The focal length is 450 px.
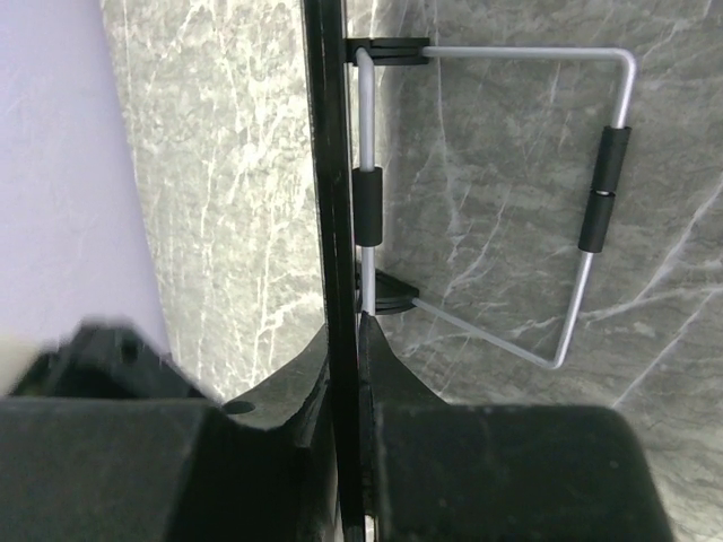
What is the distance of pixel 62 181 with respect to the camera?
64.4cm

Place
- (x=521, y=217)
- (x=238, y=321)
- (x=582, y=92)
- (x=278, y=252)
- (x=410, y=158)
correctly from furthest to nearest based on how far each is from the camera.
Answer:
(x=238, y=321) → (x=278, y=252) → (x=410, y=158) → (x=521, y=217) → (x=582, y=92)

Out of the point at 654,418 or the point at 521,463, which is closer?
the point at 521,463

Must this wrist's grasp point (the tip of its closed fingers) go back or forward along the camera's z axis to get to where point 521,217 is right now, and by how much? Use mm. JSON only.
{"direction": "forward", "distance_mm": 79}

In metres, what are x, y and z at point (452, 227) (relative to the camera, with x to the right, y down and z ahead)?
(0.048, -0.024, 0.262)

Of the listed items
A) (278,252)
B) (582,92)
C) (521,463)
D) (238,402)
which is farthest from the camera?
(278,252)

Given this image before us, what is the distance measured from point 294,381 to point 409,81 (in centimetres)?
21.5

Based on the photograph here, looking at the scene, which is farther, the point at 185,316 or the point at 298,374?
the point at 185,316

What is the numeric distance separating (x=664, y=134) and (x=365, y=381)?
0.16 metres

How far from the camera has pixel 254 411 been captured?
70mm

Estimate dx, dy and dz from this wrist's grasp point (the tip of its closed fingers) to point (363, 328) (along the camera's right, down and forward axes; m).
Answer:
(0.003, -0.002, -0.025)

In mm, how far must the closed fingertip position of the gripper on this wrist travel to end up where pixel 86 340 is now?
98

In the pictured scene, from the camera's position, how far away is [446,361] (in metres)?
0.30

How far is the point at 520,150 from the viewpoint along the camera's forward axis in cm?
21.8

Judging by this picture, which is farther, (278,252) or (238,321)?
(238,321)

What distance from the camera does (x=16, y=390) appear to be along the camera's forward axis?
147mm

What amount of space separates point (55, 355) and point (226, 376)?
49.1 cm

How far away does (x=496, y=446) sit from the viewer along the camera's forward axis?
0.03 metres

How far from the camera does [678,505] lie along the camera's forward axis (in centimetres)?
21.0

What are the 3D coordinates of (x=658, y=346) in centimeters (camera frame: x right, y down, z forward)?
(12.9, 3.5, 19.7)

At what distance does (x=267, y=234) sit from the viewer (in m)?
0.43

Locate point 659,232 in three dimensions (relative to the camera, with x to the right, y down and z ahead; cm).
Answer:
(12.1, -1.5, 18.4)

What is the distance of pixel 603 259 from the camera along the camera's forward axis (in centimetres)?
20.4

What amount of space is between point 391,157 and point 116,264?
24.66 inches

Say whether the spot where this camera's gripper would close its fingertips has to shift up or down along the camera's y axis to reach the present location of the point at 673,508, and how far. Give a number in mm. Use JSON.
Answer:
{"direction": "down", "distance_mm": 97}

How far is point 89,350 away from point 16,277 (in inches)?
25.30

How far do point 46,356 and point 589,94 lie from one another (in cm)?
23.8
